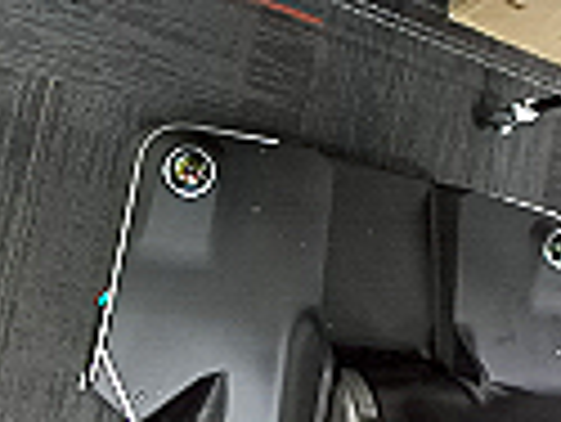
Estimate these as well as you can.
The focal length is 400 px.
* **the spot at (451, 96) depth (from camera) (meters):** 0.89
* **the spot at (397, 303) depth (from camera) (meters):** 0.54
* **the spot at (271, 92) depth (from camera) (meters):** 0.76
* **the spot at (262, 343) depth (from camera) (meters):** 0.44
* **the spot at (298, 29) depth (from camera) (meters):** 0.78
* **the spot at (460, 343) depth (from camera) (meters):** 0.51
